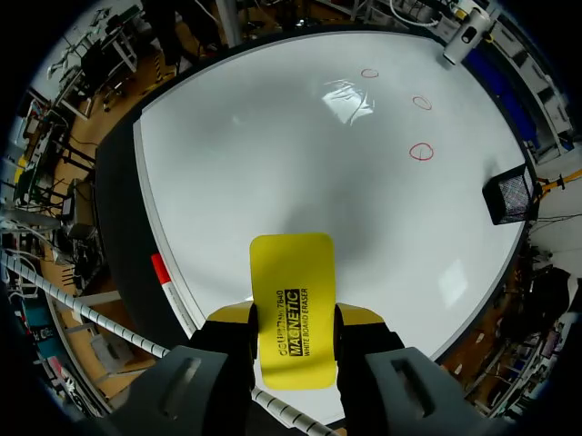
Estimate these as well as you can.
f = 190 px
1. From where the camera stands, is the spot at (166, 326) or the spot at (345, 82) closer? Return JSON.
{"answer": "spot at (166, 326)"}
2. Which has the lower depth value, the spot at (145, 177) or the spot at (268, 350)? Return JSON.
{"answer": "spot at (268, 350)"}
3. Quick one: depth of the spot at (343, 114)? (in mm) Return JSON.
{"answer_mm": 211}
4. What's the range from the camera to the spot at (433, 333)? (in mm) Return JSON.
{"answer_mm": 176}
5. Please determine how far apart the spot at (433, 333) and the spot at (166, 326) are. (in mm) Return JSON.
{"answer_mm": 349}
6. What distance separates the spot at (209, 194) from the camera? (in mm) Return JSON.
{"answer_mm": 196}
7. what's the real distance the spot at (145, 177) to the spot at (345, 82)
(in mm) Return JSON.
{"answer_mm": 314}
